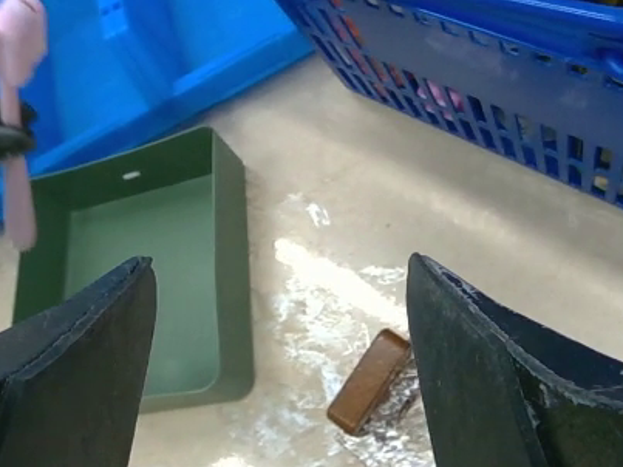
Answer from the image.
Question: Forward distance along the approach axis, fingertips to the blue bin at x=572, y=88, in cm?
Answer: ~13.6 cm.

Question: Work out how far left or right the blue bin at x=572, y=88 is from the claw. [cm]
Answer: Right: 13.5 cm.

